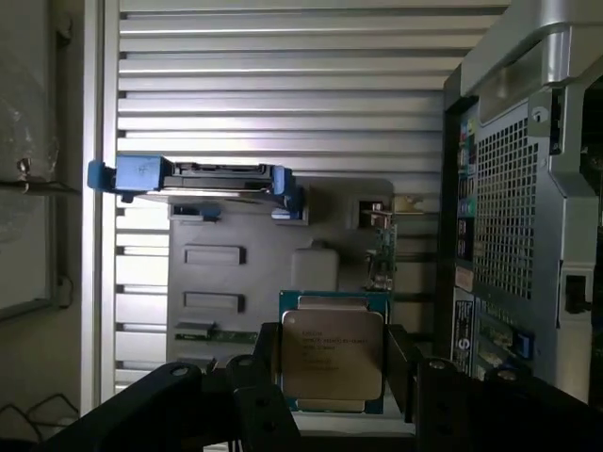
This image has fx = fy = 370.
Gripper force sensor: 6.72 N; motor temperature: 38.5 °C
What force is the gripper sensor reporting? The gripper force sensor reports 6.72 N.
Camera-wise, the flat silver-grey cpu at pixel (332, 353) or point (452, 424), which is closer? point (452, 424)
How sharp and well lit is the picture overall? Slightly soft, with dim, uneven lighting
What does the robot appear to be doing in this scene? It seems to be handling a processor as part of computer assembly or disassembly.
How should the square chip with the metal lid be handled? Gently, by its edges
